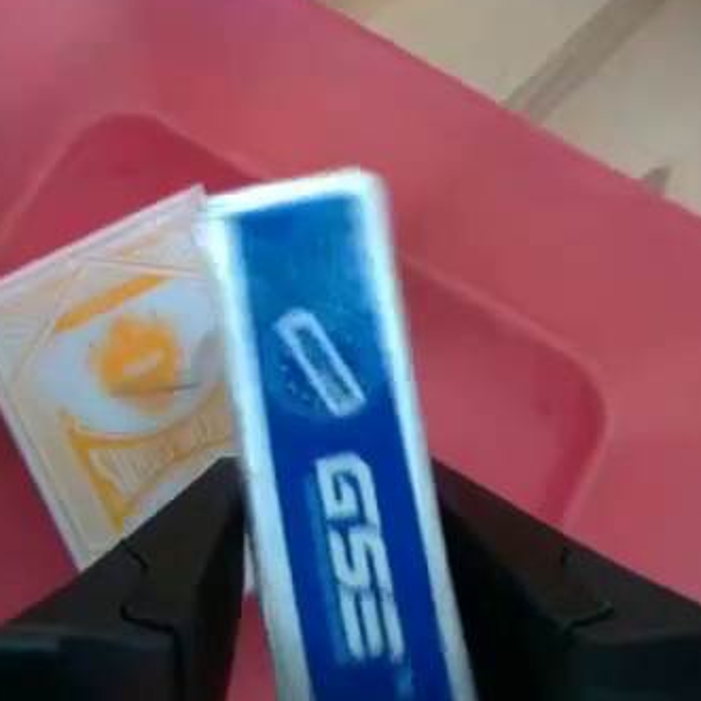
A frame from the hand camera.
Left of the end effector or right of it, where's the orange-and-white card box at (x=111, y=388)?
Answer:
Left.
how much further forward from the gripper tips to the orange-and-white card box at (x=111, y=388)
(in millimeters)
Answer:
49 millimeters.
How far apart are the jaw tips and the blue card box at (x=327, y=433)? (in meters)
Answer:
0.039 meters.
